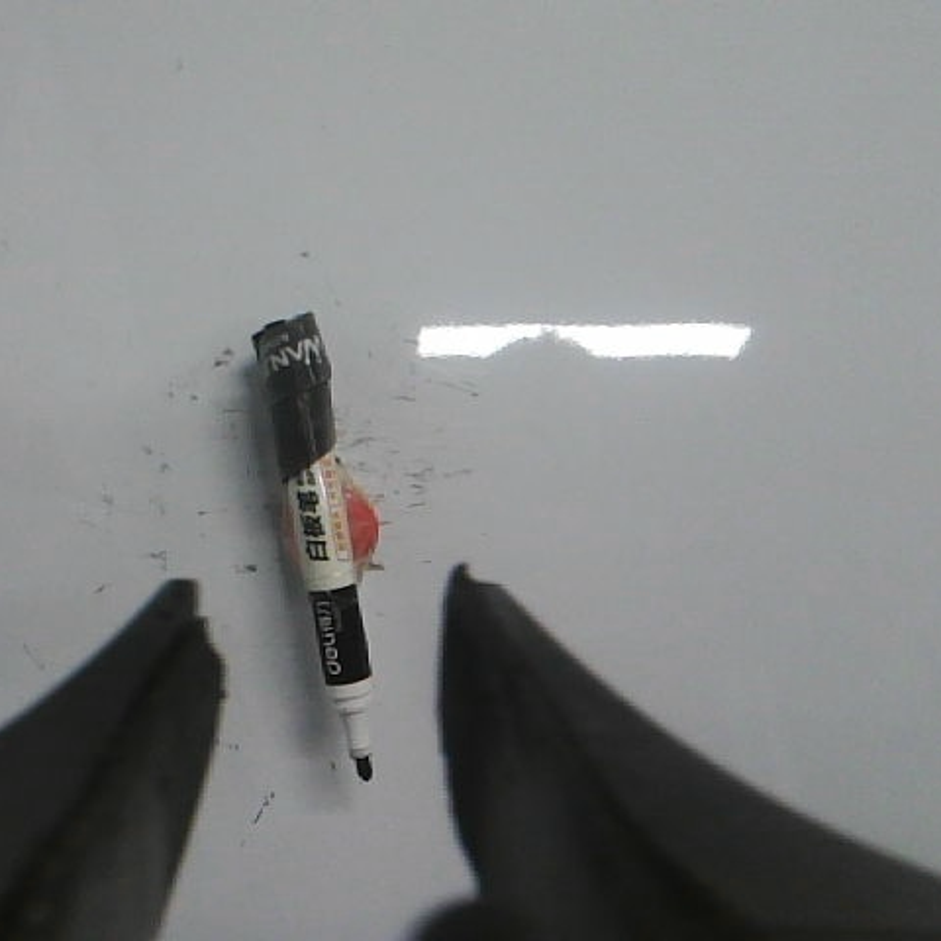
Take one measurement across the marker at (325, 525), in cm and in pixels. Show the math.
Actual size ≈ 13.0 cm
Endpoints: (285, 320), (370, 750)
Size in pixels = sqrt((370 - 285)^2 + (750 - 320)^2) = 438 px
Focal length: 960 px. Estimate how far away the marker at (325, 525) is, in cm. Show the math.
Depth = focal length * actual size / size in pixels = 960 * 13.0 / 438 = 28.5 cm
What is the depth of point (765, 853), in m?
0.067
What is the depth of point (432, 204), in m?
0.302
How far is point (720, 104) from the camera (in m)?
0.300
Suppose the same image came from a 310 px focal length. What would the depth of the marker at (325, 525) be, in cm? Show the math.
Depth = focal length * actual size / size in pixels = 310 * 13.0 / 438 = 9.2 cm
